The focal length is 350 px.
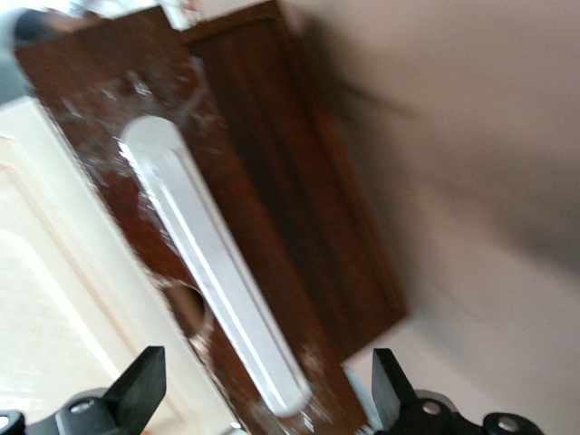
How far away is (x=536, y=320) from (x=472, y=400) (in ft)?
0.64

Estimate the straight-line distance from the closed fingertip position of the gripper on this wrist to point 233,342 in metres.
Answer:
0.10

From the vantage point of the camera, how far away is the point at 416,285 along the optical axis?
36.1 cm

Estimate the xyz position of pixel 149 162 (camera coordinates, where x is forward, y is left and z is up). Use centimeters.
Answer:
(20.8, 8.5, 3.5)

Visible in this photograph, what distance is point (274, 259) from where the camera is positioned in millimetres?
261

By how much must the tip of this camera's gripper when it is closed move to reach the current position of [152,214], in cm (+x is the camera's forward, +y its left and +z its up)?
(6.3, 7.8, 5.8)

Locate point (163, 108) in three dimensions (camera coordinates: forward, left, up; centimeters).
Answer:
(21.9, 8.1, 7.1)

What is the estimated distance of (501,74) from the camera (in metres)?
0.17

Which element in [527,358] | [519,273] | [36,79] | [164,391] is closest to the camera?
[164,391]

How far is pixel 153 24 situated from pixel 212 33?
0.314ft

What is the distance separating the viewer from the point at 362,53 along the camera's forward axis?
25.4cm

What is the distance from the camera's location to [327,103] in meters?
0.34

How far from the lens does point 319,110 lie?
13.60 inches

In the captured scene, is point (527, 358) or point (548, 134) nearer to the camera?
point (548, 134)

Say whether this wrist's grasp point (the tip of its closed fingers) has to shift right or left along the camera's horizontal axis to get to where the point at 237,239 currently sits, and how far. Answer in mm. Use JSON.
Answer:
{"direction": "left", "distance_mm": 26}

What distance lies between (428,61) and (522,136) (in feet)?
0.23

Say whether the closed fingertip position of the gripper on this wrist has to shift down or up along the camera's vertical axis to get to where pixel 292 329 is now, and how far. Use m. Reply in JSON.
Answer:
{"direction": "down", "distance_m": 0.030}

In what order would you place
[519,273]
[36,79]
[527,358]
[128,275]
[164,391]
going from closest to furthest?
1. [164,391]
2. [36,79]
3. [519,273]
4. [527,358]
5. [128,275]

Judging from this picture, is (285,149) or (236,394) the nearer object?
(236,394)

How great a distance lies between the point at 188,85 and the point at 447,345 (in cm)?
34.6

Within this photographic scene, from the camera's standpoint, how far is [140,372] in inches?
4.78

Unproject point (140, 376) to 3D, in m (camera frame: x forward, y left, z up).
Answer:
(0.119, 0.052, -0.053)

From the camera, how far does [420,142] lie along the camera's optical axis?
0.817ft

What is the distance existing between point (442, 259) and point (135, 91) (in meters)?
0.26

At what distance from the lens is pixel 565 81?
14.9 centimetres

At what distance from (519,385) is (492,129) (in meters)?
0.22

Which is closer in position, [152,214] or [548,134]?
[548,134]
